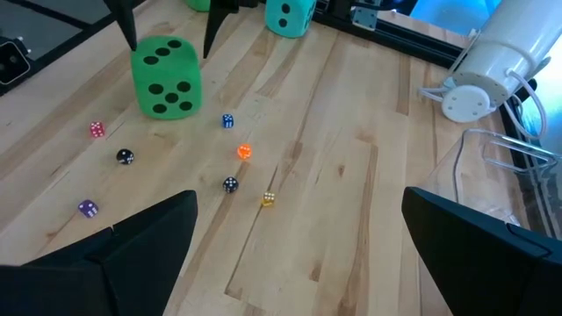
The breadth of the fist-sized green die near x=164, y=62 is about 7.7 cm.
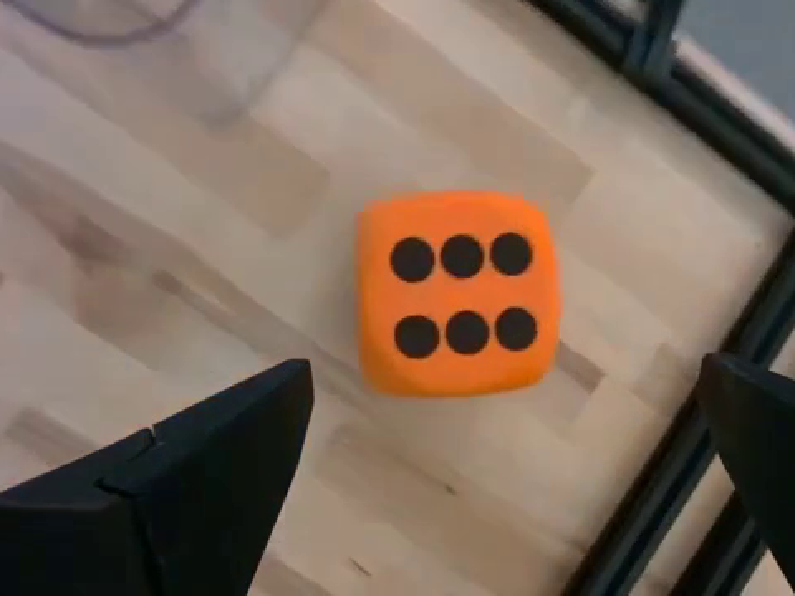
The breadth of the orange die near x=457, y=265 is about 7.6 cm.
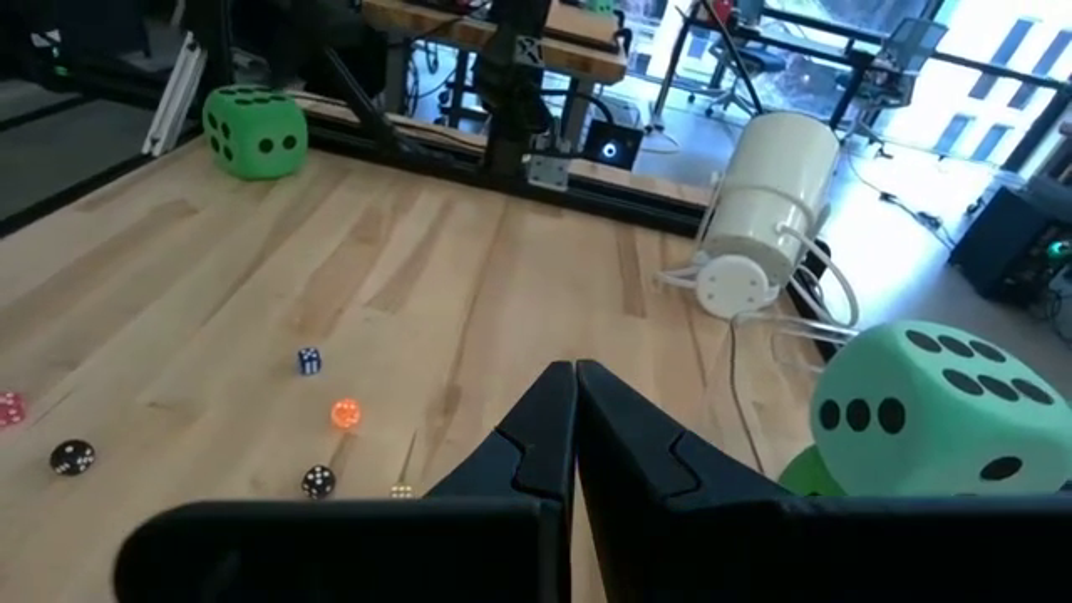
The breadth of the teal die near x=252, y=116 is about 10.4 cm.
